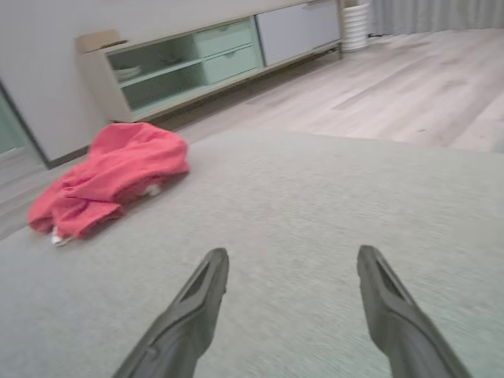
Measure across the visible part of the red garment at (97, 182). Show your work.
Real size ≈ 19.9 cm
Opposite edges: (32, 227), (171, 132)
Apparent size = √((171 − 32)² + (227 − 132)²) = 168 px
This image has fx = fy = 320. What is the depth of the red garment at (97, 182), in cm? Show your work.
Depth = focal length × real size ÷ apparent size = 320 × 19.9 ÷ 168 = 37.9 cm
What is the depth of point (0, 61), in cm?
151.8
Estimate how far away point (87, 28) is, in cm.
173.1
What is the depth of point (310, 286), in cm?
19.9
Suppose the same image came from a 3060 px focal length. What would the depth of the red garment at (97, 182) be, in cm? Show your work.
Depth = focal length × real size ÷ apparent size = 3060 × 19.9 ÷ 168 = 362.5 cm
